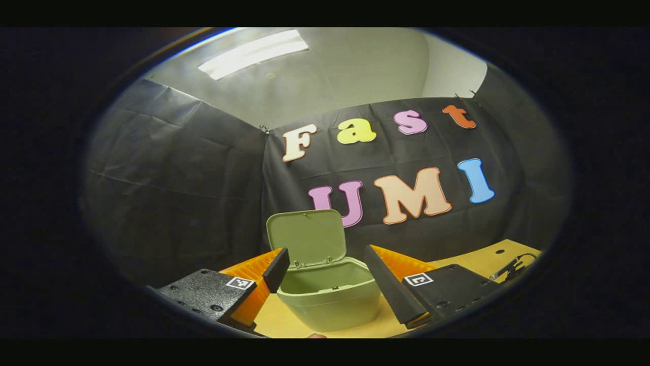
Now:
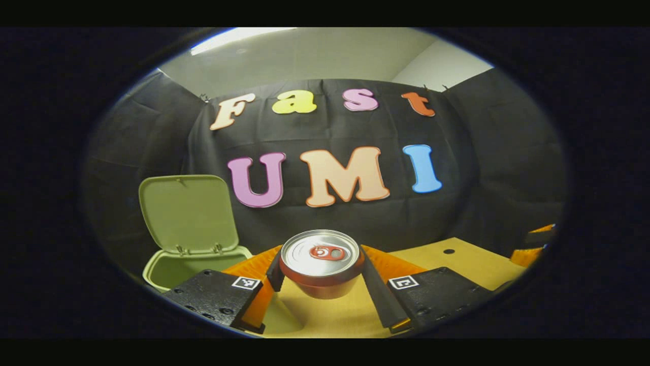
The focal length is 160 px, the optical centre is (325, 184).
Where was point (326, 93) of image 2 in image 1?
[379, 119]
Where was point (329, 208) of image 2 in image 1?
[402, 224]
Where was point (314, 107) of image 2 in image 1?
[374, 134]
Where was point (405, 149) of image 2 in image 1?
[459, 165]
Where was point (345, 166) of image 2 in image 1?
[413, 188]
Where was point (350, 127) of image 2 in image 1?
[410, 150]
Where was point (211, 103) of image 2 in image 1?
[273, 134]
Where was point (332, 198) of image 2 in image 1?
[404, 215]
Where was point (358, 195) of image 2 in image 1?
[426, 211]
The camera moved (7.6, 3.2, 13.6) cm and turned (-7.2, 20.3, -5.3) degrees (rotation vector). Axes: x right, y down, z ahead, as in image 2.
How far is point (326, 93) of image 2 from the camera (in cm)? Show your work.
Match in image 1: (379, 119)
Lens distortion: too large to triangulate
Estimated depth ≈ 76.2 cm
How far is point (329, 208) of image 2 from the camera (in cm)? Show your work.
Match in image 1: (402, 224)
Lens distortion: too large to triangulate
Estimated depth ≈ 65.6 cm
